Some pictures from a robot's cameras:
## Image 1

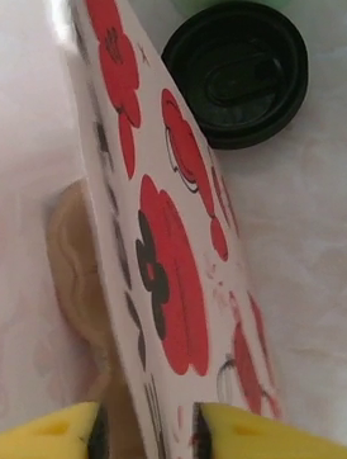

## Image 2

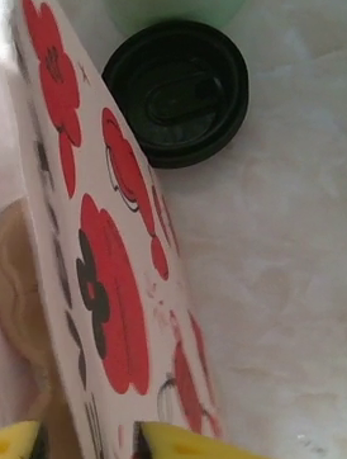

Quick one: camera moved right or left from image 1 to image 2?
right
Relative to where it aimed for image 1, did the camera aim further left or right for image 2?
right
